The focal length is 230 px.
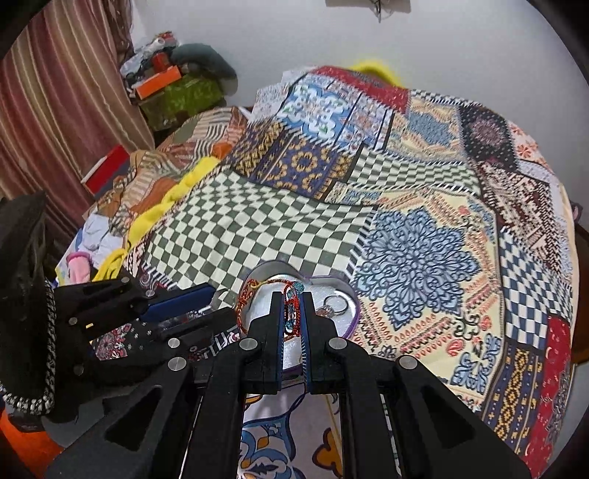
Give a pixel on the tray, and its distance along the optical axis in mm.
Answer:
(328, 286), 181 mm

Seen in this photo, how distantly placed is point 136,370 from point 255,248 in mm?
179

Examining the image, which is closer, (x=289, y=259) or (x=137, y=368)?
(x=137, y=368)

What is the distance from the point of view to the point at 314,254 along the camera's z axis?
224 millimetres

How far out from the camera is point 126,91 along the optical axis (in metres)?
1.023

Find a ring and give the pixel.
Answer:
[337, 306]

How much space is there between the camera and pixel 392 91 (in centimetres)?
44.4

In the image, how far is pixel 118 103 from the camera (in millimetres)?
1038

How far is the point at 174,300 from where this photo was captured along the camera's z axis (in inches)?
5.33

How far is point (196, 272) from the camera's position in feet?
0.789

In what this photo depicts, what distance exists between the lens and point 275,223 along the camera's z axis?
0.269 m

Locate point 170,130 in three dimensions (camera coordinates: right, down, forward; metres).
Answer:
(-0.798, -0.778, 1.277)

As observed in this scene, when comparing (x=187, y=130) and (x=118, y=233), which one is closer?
(x=118, y=233)

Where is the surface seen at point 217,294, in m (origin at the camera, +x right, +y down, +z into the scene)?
(-0.074, 0.054, 0.233)

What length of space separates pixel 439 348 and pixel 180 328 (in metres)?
0.182

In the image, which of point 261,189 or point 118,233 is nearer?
point 261,189

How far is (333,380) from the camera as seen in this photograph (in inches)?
2.57

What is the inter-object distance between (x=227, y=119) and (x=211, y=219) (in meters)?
0.711

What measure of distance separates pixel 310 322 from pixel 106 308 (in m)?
0.127
